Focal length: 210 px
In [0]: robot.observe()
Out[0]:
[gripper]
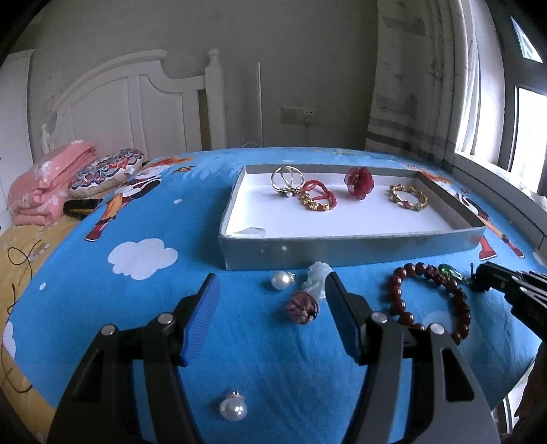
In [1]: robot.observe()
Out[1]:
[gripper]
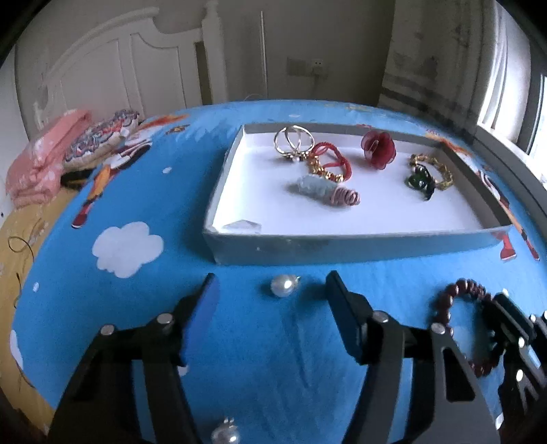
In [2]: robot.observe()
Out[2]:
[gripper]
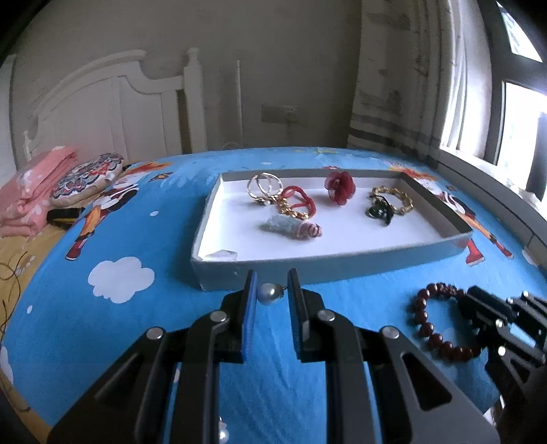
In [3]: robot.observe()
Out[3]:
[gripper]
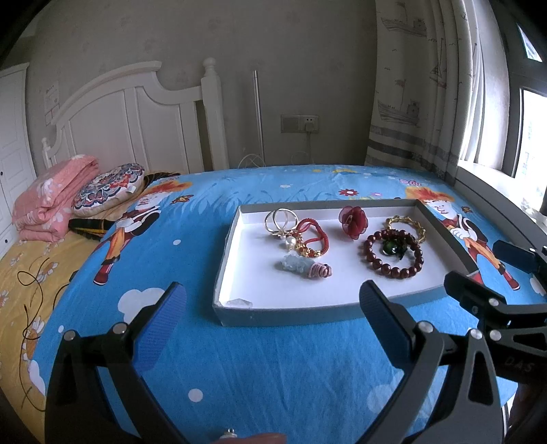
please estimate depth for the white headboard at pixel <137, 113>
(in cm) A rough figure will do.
79 cm
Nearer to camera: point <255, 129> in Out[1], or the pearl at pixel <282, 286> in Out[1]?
the pearl at pixel <282, 286> in Out[1]
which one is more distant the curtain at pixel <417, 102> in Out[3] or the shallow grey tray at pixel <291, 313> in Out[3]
the curtain
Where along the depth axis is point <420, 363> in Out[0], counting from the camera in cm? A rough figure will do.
5 cm
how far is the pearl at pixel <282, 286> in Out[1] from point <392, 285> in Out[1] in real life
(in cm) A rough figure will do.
8 cm
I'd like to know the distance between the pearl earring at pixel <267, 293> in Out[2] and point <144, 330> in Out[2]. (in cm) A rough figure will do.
10 cm
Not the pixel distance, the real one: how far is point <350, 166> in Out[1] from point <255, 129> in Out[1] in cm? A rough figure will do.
12 cm
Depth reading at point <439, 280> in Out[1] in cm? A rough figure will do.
12 cm
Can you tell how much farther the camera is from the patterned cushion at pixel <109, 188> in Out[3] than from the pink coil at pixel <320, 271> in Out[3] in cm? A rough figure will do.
39 cm
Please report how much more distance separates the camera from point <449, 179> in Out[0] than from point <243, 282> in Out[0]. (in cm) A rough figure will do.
23 cm
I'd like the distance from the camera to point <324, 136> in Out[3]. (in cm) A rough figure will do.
91 cm
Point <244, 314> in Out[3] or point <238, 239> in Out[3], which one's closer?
point <244, 314> in Out[3]
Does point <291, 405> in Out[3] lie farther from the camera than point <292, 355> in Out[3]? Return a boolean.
false
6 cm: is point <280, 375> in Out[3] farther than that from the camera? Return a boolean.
true
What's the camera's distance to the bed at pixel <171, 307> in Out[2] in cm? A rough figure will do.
14 cm
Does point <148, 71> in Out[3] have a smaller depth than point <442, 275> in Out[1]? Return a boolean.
false
